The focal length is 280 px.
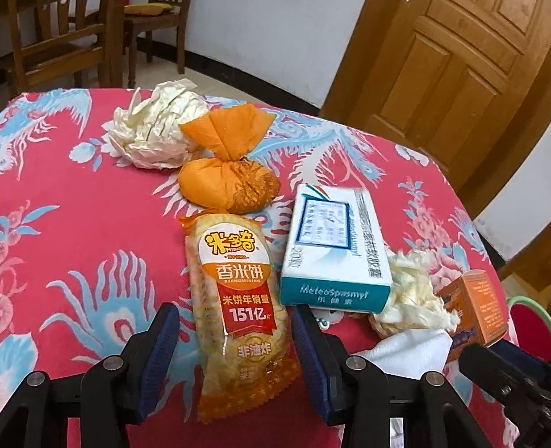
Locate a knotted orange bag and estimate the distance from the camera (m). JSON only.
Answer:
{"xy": [227, 169], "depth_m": 0.163}

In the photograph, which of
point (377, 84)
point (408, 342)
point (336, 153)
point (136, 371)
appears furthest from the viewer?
point (377, 84)

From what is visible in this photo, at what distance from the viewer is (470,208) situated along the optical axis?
1159 mm

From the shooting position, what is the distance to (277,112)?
11.20 inches

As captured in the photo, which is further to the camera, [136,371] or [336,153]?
[336,153]

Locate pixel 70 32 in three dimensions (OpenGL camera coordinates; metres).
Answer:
(-0.619, 0.637, -0.537)

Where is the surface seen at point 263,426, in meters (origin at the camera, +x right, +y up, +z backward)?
(-0.002, -0.092, -0.102)

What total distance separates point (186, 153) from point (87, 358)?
0.421 feet

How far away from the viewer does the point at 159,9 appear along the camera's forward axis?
1.090 metres

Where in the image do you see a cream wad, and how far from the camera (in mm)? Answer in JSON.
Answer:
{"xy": [409, 295], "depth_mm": 128}

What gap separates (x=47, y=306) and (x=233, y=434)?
0.111 meters

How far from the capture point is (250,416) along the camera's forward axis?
0.103 m

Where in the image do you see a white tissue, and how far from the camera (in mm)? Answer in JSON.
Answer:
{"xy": [404, 353], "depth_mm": 95}

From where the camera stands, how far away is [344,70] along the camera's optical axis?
115.5 centimetres

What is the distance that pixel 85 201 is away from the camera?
14.4 centimetres

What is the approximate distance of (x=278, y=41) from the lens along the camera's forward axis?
1239 mm

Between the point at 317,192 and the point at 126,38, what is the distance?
4.947 feet

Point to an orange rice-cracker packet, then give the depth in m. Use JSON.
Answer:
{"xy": [239, 303], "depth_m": 0.112}

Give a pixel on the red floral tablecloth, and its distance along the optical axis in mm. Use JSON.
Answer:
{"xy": [43, 210], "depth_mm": 129}

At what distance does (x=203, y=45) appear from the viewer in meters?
1.438

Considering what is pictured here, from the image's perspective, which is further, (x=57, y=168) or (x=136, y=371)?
(x=57, y=168)

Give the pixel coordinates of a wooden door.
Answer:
(457, 35)

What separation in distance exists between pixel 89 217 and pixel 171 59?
1945 millimetres
